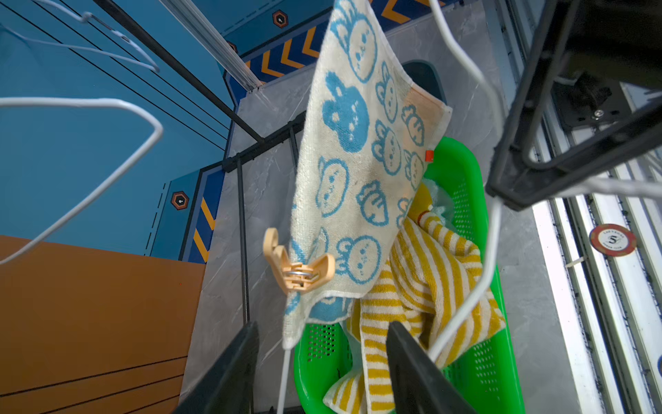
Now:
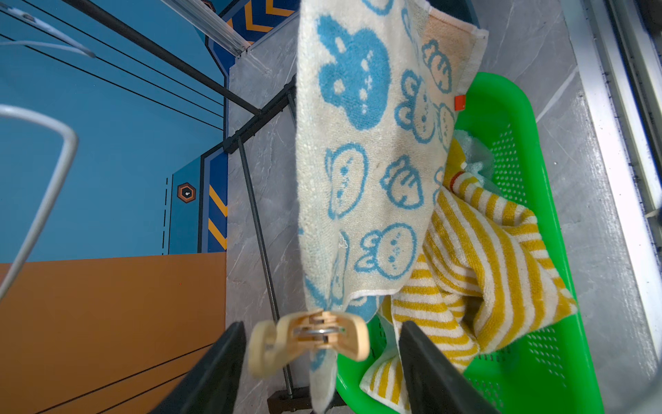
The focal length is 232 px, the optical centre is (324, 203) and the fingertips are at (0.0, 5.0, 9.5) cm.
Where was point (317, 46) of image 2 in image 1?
[324, 88]
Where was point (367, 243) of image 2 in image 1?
[341, 247]
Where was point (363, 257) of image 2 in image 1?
[338, 259]
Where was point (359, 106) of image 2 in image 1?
[347, 134]
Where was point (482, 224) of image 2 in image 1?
[438, 251]
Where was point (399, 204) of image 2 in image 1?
[369, 219]
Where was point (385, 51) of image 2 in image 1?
[365, 104]
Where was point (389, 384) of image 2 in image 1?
[351, 397]
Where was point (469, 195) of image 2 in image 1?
[431, 229]
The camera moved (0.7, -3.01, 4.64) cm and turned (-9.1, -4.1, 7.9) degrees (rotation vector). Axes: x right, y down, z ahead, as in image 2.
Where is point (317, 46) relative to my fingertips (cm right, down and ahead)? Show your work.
Same point in image 1: (324, 88)
Lens distortion: small, but non-square pixels can throw off triangulation
Estimated depth ≈ 9.9 cm
Right of the camera ≈ -0.3 cm
Down from the camera ≈ -6.3 cm
From the fingertips = (right, down, depth) - fingertips = (-0.3, -6.3, 9.9) - (0.0, 5.0, 9.5) = (-0.3, -11.3, 0.4) cm
Between the fingers? no
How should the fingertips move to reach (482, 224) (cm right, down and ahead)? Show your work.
Same point in image 1: (438, 251)
Lens distortion: small, but non-square pixels can throw off triangulation
Estimated depth ≈ 22.9 cm
Right of the camera = (x - centre x) · depth / focal length = (482 - 324) · 22.9 / 232 = 15.6 cm
Down from the camera = (y - centre y) · depth / focal length = (224 - 203) · 22.9 / 232 = 2.1 cm
From the fingertips = (right, down, depth) - fingertips = (15.6, 2.1, 22.9) - (0.0, 5.0, 9.5) = (15.6, -2.9, 13.4) cm
Between the fingers? no
